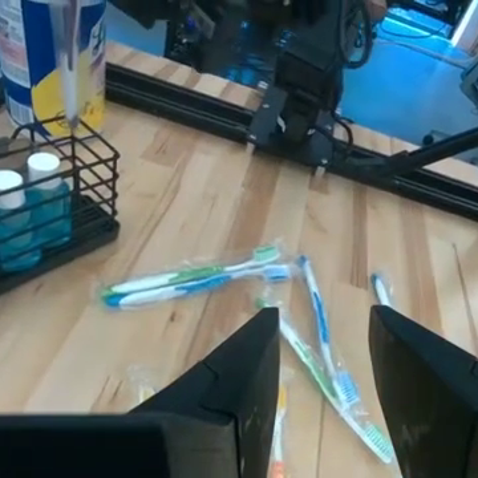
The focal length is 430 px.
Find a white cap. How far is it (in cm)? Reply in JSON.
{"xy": [4, 179], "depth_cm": 31.1}
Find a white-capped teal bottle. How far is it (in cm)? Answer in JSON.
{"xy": [13, 246], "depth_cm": 34.4}
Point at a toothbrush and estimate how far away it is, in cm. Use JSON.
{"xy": [264, 254], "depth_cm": 46.9}
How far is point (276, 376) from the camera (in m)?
0.094
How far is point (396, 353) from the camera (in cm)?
8.6
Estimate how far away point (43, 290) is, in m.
0.371
